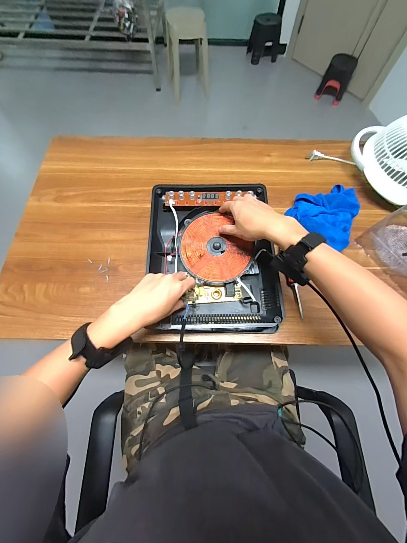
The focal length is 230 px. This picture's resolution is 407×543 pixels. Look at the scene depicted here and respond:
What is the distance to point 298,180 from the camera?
67.2 cm

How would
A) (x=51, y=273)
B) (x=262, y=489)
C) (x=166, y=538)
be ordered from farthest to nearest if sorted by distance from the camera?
(x=51, y=273), (x=262, y=489), (x=166, y=538)

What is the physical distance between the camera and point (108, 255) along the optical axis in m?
0.557

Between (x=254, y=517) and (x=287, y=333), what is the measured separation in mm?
308

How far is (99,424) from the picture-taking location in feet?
1.642

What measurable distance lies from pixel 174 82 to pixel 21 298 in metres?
2.177

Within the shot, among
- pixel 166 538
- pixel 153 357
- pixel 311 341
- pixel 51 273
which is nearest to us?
pixel 166 538

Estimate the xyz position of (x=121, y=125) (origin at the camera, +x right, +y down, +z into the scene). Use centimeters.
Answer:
(-75.1, -132.5, 214.1)

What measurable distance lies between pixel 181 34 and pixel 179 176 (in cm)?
167.9

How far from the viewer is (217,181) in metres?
0.651

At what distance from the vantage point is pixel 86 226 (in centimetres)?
58.6

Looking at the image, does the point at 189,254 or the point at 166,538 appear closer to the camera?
the point at 166,538

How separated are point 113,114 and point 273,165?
207.2cm

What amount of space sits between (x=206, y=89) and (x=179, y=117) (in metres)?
0.301

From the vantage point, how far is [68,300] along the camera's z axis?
0.513 meters

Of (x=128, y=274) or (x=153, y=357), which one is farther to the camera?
(x=153, y=357)

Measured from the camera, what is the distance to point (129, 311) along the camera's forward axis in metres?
0.360

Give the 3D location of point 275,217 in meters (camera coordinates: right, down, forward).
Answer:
(0.119, -0.089, 0.392)

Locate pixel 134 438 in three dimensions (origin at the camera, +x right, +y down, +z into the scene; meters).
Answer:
(-0.158, 0.383, 0.538)

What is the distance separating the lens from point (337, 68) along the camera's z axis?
183.6 cm

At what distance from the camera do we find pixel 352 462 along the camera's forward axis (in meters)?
0.462

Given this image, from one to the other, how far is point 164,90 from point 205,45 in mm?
468

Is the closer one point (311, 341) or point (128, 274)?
point (311, 341)
